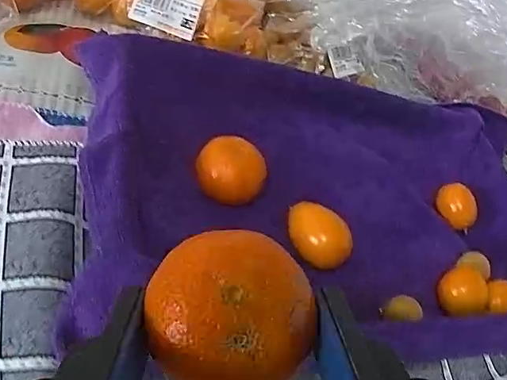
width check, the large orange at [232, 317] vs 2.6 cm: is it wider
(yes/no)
Yes
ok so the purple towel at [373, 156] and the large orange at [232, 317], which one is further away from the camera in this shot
The more distant is the purple towel.
